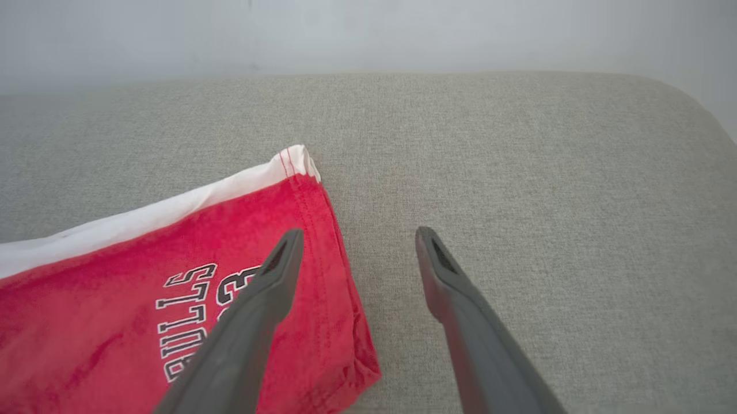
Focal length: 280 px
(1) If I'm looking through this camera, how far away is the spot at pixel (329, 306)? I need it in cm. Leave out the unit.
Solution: 15.3
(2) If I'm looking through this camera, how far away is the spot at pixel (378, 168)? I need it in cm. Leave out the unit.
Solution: 20.5
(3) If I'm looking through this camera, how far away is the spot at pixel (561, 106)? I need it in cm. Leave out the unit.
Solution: 24.2
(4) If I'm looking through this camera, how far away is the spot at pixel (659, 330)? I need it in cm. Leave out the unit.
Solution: 15.1
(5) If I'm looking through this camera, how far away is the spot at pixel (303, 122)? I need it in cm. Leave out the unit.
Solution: 23.5
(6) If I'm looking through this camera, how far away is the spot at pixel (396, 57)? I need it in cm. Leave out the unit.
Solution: 40.6
